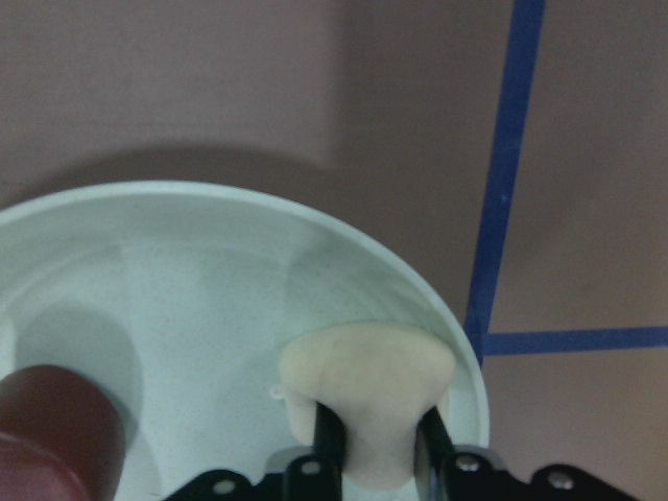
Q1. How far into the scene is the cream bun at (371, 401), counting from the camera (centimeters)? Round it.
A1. 14

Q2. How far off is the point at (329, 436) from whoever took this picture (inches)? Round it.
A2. 5

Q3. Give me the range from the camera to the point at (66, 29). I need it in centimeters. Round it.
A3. 13

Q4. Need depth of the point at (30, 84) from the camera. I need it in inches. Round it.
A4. 5

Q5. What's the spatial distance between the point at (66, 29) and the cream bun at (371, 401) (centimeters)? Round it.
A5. 13

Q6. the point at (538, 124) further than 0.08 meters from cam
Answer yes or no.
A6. Yes.

